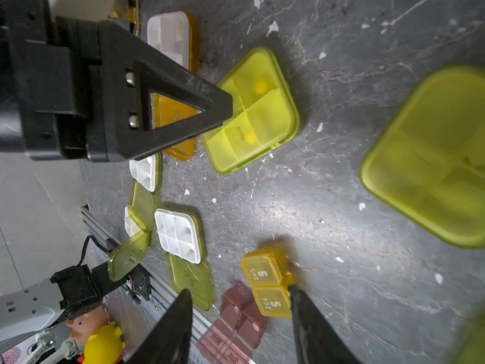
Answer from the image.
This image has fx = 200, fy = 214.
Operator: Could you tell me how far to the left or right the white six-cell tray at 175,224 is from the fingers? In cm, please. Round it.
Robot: Looks like 10 cm left.
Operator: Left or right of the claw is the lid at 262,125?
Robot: Easy: right.
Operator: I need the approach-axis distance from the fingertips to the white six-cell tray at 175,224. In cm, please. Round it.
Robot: Approximately 16 cm.
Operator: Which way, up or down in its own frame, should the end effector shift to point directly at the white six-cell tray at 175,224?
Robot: Shift down.
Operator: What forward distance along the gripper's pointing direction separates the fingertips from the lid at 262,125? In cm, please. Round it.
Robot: Something like 10 cm.
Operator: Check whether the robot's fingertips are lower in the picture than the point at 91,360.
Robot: No.
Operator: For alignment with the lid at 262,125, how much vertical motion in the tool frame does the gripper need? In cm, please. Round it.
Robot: Looks like 5 cm up.
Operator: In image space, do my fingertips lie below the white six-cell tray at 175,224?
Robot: Yes.
